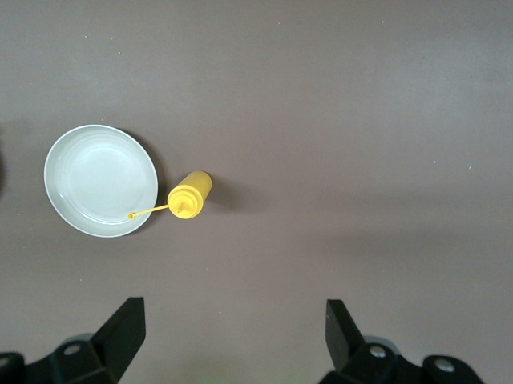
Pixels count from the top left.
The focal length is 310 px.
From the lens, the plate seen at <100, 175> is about 55 cm away.
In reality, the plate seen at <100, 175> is 20 cm wide.
